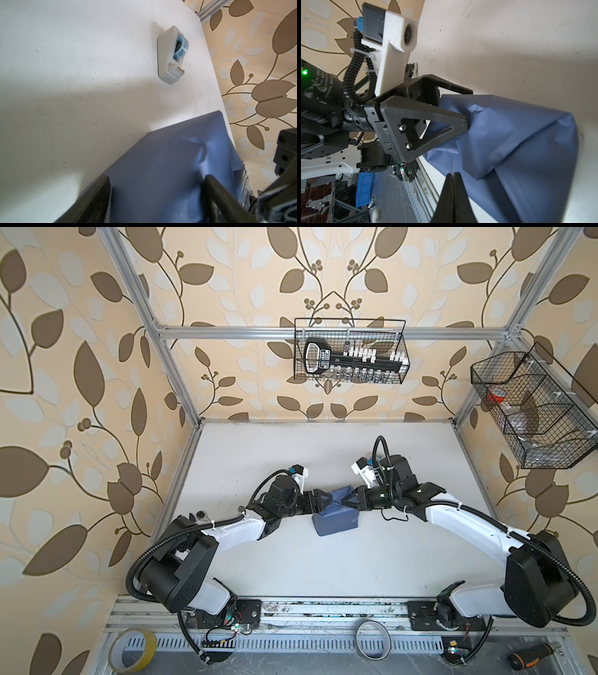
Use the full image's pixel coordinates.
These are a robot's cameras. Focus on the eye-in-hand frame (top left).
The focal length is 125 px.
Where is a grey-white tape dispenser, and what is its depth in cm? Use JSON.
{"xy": [170, 55], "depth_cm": 27.6}
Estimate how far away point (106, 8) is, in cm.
22.3
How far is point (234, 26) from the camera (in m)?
0.580
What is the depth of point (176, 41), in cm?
28.6
